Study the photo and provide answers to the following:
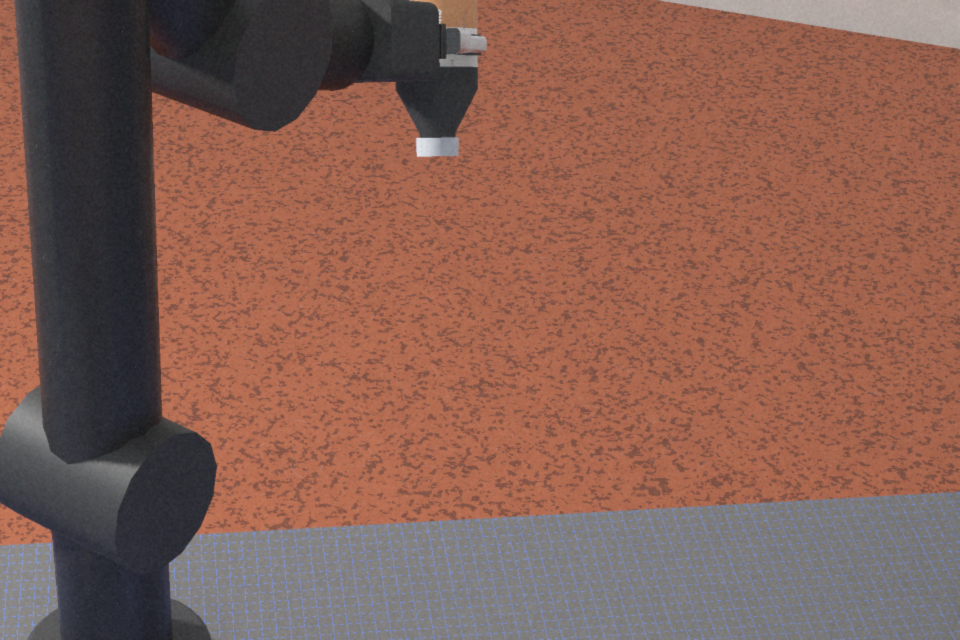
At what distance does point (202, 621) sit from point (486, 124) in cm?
220.0

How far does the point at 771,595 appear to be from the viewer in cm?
156.9

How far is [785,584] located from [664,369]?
4.634ft

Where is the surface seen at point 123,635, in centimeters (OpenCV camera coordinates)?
(-23.1, 20.5, 139.4)

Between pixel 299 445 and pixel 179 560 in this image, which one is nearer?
pixel 179 560

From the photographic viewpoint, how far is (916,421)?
2.90 m

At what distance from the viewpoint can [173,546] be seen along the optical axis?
4.483 ft

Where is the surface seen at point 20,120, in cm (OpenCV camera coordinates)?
(-75.9, -33.0, 354.8)

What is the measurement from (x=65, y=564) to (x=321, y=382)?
5.109ft

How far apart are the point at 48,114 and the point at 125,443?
0.23 meters

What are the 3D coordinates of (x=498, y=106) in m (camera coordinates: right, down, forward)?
(0.032, -0.364, 3.656)

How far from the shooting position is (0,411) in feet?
9.33

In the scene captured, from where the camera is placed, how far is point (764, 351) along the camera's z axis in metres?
3.04

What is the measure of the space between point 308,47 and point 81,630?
0.41m

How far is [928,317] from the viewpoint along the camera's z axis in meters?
3.13

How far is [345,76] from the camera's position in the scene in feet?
4.58

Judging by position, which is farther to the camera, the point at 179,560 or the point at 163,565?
the point at 179,560

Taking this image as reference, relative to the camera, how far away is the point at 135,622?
4.572 feet

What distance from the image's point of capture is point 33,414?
134.8 cm

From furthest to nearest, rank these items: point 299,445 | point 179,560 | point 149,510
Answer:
point 299,445
point 179,560
point 149,510

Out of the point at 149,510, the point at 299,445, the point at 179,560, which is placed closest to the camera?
the point at 149,510

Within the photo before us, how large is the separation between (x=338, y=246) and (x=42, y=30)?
6.777ft

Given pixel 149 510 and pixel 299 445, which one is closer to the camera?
pixel 149 510
